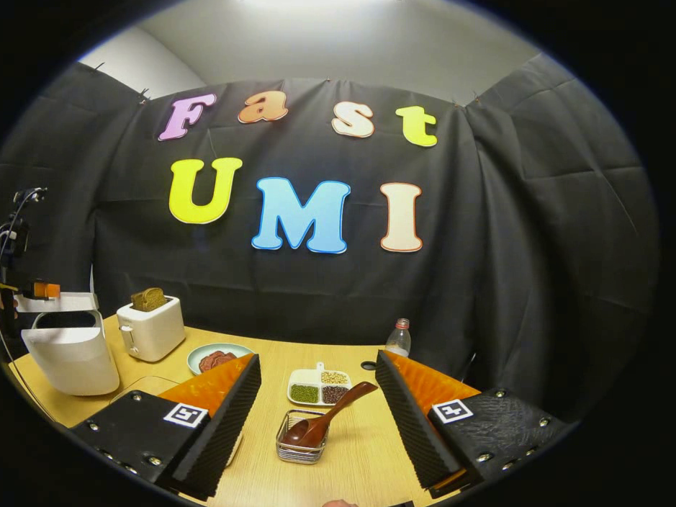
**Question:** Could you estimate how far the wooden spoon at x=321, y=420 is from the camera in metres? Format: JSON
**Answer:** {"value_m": 0.28}

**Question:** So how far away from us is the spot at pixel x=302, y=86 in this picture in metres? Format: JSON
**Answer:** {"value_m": 0.83}

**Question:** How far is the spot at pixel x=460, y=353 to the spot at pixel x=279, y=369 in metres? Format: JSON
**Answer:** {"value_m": 0.65}

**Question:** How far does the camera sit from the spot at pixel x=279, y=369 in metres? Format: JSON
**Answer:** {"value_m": 0.56}

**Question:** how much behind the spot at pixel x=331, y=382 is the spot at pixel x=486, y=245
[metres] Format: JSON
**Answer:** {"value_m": 0.26}

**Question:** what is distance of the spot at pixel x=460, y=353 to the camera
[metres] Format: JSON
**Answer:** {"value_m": 0.71}

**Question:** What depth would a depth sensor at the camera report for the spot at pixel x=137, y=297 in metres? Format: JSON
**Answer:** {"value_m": 0.45}

